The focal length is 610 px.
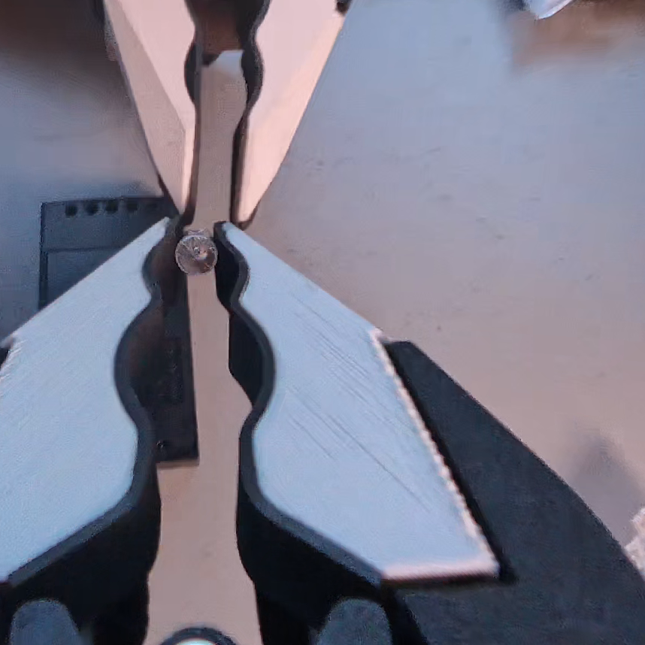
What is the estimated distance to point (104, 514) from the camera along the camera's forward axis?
0.067m

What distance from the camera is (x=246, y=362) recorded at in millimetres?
107

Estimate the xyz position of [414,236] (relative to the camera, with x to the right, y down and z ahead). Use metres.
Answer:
(0.036, -0.039, 0.276)

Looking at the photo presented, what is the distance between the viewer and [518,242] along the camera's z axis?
0.285 metres

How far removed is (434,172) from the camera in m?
0.289

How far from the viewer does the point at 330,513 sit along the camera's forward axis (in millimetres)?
73

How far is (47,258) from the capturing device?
0.732 ft

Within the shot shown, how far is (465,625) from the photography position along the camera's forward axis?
2.57 inches

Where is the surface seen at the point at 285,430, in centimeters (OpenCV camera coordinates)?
(-0.6, 1.4, 8.2)

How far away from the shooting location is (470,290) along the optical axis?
0.893 ft

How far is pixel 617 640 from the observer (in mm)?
67
